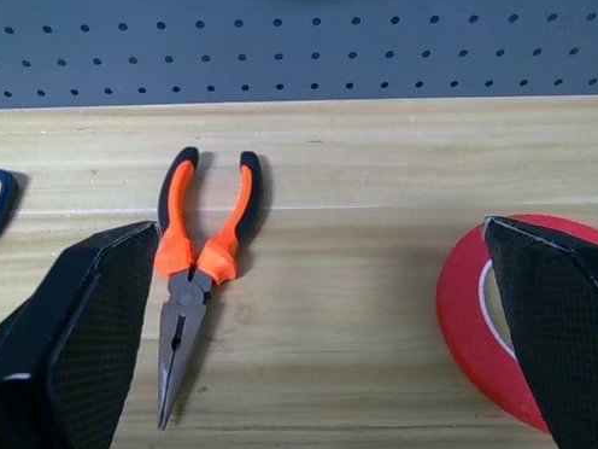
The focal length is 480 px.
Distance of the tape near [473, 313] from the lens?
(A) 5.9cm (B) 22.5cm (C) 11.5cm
(B)
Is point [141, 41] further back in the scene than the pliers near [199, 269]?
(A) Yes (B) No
(A)
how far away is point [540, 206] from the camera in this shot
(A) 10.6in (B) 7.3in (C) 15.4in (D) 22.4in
(A)
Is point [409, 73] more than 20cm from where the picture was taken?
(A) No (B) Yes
(B)
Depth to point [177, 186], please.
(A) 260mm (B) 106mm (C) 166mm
(A)
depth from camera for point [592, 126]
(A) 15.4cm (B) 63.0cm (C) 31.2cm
(C)
